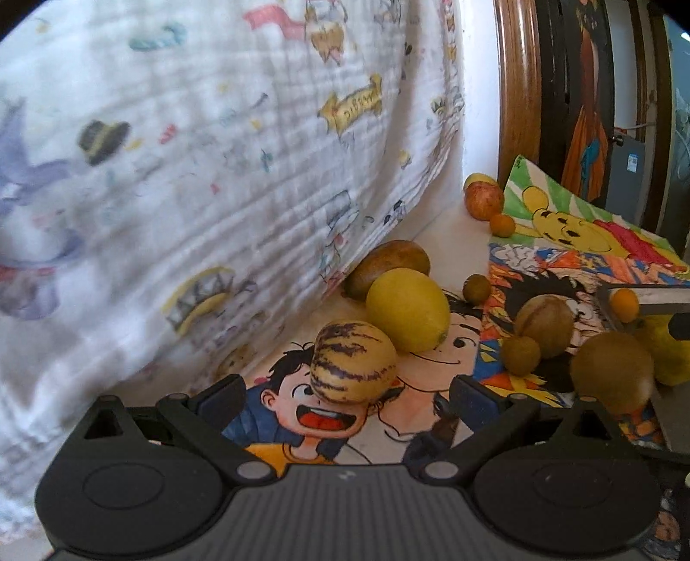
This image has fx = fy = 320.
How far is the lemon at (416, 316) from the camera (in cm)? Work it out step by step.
True size ~ 6.1 cm
Opposite edges: (377, 278), (442, 341)
Size in the image = sqrt((442 - 377)**2 + (341 - 278)**2) = 91 px
Depth = focal length * true size / size in the image = 320 * 6.1 / 91 = 21.5 cm
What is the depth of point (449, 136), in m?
0.35
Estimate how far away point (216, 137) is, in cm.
10.4
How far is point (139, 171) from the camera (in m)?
0.08
